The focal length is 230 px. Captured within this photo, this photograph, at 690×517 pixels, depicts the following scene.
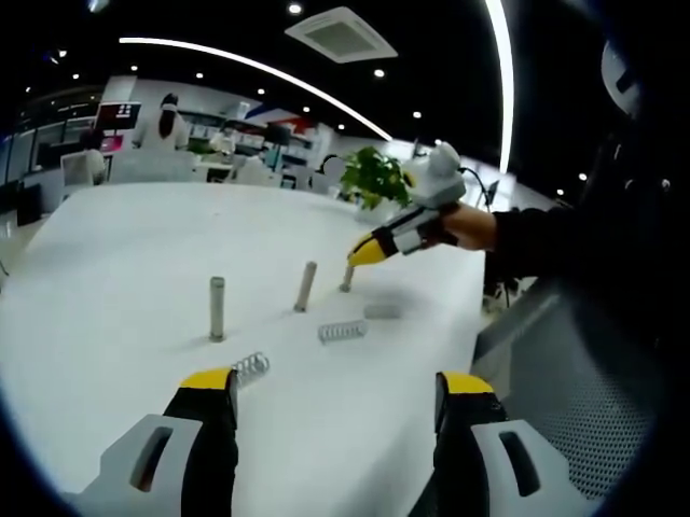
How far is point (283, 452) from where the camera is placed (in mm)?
103

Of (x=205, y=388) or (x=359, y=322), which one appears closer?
(x=205, y=388)

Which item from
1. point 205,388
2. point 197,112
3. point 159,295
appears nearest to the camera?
point 205,388

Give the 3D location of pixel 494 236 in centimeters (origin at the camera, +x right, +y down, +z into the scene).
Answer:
(20.9, -4.0, 26.2)

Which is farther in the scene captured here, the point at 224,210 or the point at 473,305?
the point at 224,210

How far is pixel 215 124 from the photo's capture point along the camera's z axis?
3.579 meters

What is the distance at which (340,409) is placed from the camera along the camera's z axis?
149 millimetres

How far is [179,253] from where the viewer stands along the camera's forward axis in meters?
0.282

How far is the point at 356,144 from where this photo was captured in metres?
5.255

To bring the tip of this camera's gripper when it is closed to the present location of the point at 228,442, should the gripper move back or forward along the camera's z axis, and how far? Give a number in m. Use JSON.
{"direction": "back", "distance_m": 0.058}

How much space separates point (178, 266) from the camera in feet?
0.822

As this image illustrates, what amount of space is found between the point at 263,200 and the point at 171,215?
17.79 inches

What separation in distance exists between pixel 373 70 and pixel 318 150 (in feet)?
9.636

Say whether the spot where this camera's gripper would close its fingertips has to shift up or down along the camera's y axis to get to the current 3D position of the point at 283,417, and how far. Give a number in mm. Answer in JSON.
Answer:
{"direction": "down", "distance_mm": 47}

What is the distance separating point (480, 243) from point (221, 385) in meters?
0.323

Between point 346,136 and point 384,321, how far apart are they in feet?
19.920

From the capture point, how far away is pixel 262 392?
5.64 inches

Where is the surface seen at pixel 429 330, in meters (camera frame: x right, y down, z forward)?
(0.122, 0.090, 0.293)

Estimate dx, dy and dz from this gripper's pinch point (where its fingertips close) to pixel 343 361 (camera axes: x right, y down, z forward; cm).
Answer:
(-0.3, 3.1, 8.5)

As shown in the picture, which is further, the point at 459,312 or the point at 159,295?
the point at 459,312

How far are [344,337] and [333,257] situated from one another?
232 mm

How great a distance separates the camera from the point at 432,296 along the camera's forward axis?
1.338 ft

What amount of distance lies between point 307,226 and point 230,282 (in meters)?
0.388

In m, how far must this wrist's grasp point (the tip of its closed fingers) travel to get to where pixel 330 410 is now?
0.060

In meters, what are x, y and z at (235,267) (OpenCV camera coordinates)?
(-0.152, 0.003, 0.300)

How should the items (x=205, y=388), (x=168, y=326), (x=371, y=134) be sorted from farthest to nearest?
(x=371, y=134)
(x=168, y=326)
(x=205, y=388)

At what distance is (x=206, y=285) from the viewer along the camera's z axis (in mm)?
238
